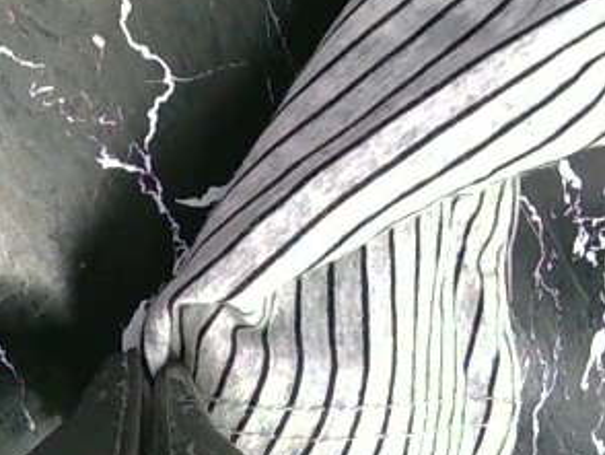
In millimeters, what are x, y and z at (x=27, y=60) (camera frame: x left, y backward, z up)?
(46, -130, 28)

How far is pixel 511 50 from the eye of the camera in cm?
14.0

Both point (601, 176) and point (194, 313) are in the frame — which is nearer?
point (194, 313)

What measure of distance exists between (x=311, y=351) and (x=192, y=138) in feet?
0.15

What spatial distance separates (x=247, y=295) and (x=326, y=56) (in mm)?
45

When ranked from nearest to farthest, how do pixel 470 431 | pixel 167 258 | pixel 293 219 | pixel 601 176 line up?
pixel 293 219 → pixel 167 258 → pixel 470 431 → pixel 601 176

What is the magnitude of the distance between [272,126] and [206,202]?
0.03 meters

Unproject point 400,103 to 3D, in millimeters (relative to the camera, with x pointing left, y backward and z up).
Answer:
(-15, -138, 20)

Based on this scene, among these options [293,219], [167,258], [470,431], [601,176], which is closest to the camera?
[293,219]

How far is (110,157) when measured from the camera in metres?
0.14

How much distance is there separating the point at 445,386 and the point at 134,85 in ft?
0.29

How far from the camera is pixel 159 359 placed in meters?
0.13

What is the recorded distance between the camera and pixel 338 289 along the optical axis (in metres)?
0.16

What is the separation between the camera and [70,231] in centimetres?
14.1

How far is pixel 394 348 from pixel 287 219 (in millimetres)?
47

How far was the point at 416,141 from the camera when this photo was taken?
13.6 cm

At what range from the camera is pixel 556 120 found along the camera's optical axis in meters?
0.14

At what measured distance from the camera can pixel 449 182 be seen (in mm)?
138

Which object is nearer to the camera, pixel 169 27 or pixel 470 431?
pixel 169 27

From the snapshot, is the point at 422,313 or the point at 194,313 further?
the point at 422,313

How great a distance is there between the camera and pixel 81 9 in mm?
135

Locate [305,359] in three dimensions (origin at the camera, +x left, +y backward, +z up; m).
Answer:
(0.000, -0.153, -0.025)

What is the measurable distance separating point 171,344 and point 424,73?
0.06 m
